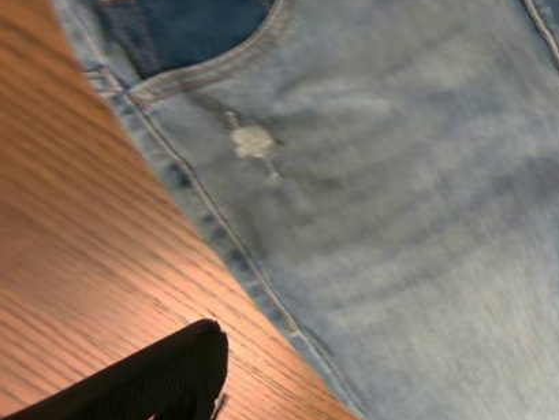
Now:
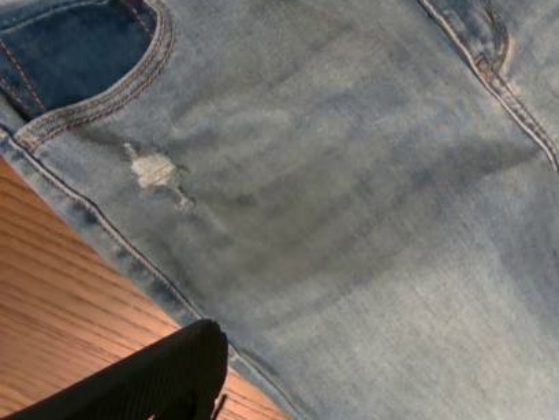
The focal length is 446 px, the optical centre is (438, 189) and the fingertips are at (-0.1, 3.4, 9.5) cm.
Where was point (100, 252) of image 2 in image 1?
[185, 214]
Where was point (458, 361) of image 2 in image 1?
[504, 365]
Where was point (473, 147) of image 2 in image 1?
[555, 160]
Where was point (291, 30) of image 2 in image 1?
[409, 24]
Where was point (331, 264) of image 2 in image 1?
[401, 255]
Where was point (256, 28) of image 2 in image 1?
[375, 17]
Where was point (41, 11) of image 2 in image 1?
out of view
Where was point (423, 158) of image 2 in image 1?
[505, 164]
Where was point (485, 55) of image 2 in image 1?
out of view
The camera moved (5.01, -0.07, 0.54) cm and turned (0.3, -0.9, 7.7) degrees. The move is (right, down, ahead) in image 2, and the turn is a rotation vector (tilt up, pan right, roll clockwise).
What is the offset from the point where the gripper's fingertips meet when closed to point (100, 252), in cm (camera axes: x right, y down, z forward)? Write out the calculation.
In image 1: (185, 214)
Lens distortion: small
Corrected for the turn = (185, 214) rotated by (-0.3, 0.9, -7.7) degrees = (200, 249)
Shift in x = 200 − 100 = 100 px
Pixels from centre = 200 − 438 = -238 px
Depth = (focal length × move right − pixels from centre × move ahead) / shift = (446 × 5.01 − (-238) × 0.54) / 100 = (2234.46 − (-128.52)) / 100 = 2362.98 / 100 = 23.6 cm
Right of the camera ≈ -18.2 cm
Down from the camera ≈ 3.4 cm
From the fingertips = (right, down, depth) − fingertips = (-18.2, 3.4, 23.6) − (-0.1, 3.4, 9.5) = (-18.1, 0.0, 14.1) cm
Would the fingertips close on that exact spot? no
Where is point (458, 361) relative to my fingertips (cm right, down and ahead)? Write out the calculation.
In image 1: (504, 365)
Lens distortion: small
Corrected for the turn = (504, 365) rotated by (-0.3, 0.9, -7.7) degrees = (535, 357)
Shift in x = 535 − 458 = 77 px
Pixels from centre = 535 − 438 = 97 px
Depth = (focal length × move right − pixels from centre × move ahead) / shift = (446 × 5.01 − 97 × 0.54) / 77 = (2234.46 − 52.38) / 77 = 2182.08 / 77 = 28.3 cm
Right of the camera = (x − centre x) × depth / focal length = (458 − 438) × 28.3 / 446 = 1.3 cm
Down from the camera = (y − centre y) × depth / focal length = (361 − 189) × 28.3 / 446 = 10.9 cm
From the fingertips = (right, down, depth) − fingertips = (1.3, 10.9, 28.3) − (-0.1, 3.4, 9.5) = (1.4, 7.5, 18.8) cm
Would the fingertips close on that exact spot? no
